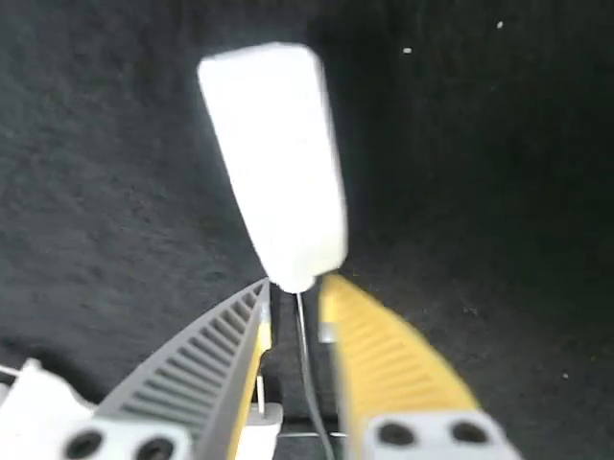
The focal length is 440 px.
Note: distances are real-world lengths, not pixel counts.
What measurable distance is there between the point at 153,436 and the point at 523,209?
104 mm

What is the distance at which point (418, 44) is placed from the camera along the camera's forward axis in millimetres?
104

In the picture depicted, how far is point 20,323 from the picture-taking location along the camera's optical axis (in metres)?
0.144

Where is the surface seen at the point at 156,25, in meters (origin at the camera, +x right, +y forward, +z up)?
(-0.034, 0.107, 0.049)

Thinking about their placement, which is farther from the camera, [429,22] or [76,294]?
[76,294]

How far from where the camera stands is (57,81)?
114 mm

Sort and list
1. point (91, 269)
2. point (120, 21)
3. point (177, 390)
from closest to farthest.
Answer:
1. point (177, 390)
2. point (120, 21)
3. point (91, 269)

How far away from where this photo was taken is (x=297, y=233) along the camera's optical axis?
96mm

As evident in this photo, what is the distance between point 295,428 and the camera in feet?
0.500

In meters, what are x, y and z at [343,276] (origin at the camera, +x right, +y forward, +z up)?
(0.014, 0.129, -0.015)

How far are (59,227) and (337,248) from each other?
0.085 meters

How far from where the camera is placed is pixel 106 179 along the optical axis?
123 mm

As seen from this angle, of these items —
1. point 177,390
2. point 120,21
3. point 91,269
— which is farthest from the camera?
point 91,269

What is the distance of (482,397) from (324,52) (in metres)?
0.117

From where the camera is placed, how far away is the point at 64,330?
143 mm

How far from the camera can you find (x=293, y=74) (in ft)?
0.270

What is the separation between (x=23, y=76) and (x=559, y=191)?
14.3cm

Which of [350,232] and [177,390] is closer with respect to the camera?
[177,390]

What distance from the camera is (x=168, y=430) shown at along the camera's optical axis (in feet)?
0.238

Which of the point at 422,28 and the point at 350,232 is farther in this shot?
the point at 350,232

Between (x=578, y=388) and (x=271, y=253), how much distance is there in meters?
0.113

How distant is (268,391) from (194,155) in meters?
0.082

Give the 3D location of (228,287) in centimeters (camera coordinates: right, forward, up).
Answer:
(-2.1, 13.3, -1.9)
